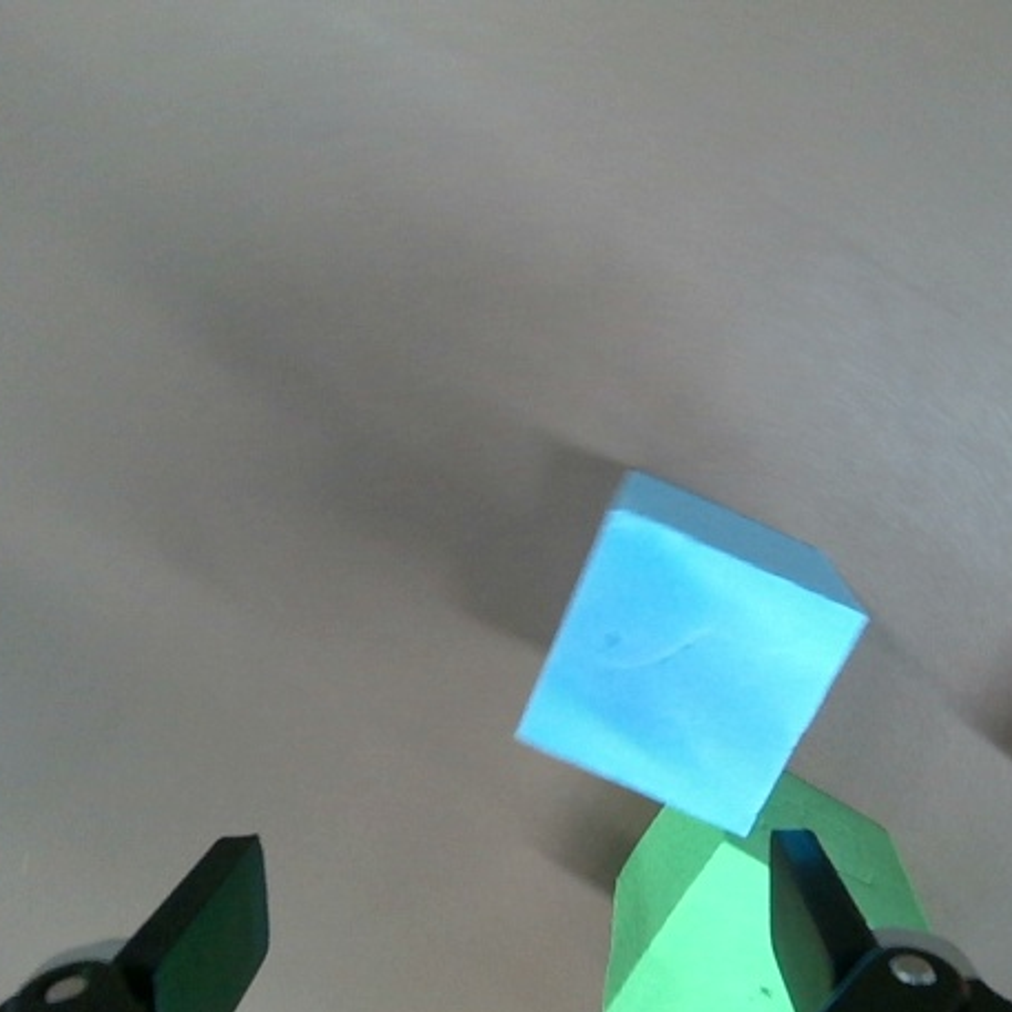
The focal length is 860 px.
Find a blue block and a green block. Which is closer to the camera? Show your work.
Blue block: pixel (709, 630), depth ≈ 18.7 cm
Green block: pixel (694, 986), depth ≈ 21.0 cm
Compare the depths: 18.7 < 21.0
Answer: blue block
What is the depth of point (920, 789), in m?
0.252
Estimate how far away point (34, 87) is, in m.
0.236
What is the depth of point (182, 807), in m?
0.284
